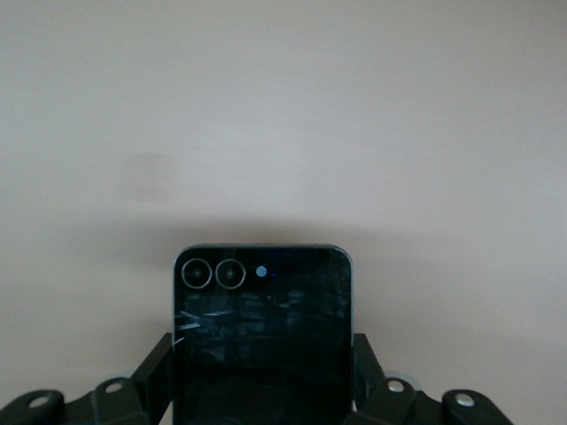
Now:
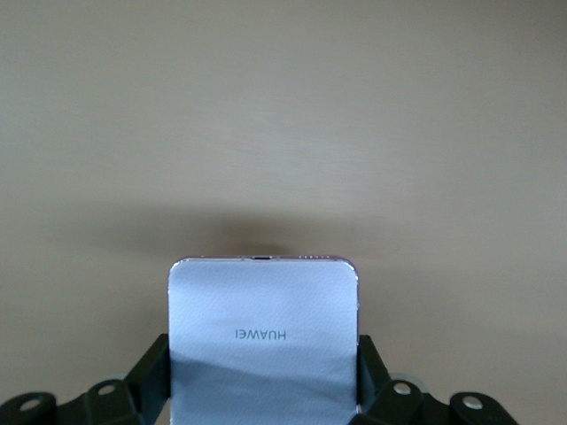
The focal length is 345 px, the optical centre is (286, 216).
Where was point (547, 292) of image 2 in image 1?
[355, 244]
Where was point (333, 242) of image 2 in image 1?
[103, 184]
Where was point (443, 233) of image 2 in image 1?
[229, 174]
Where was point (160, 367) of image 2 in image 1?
on the gripper
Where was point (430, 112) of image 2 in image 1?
[208, 37]
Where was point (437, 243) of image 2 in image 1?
[222, 186]
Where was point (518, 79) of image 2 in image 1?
[309, 0]
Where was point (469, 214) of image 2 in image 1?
[258, 153]
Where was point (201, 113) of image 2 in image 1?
out of view
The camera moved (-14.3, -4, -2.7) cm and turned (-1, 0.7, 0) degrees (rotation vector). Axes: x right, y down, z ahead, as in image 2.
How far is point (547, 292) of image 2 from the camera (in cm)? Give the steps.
Same point in image 1: (355, 244)
Lens distortion: small
Without the rotation = (355, 244) rotated by (1, -0.7, 0) degrees = (351, 238)
Disparity in x = 351 - 547 = -196 px
Pixels from centre = 351 - 286 = 65 px
Depth = (focal length · move right - pixels from centre · move ahead) / disparity = (345 · (-14.3) - 65 · (-2.7)) / (-196) = (-4933.5 - (-175.5)) / (-196) = -4758 / (-196) = 24.3 cm
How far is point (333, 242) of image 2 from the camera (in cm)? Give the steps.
Same point in image 1: (103, 184)
Lens distortion: small
Without the rotation = (103, 184) rotated by (1, -0.7, 0) degrees = (97, 178)
Disparity in x = 97 - 333 = -236 px
Pixels from centre = 97 - 286 = -189 px
Depth = (focal length · move right - pixels from centre · move ahead) / disparity = (345 · (-14.3) - (-189) · (-2.7)) / (-236) = (-4933.5 - 510.3) / (-236) = -5443.8 / (-236) = 23.1 cm
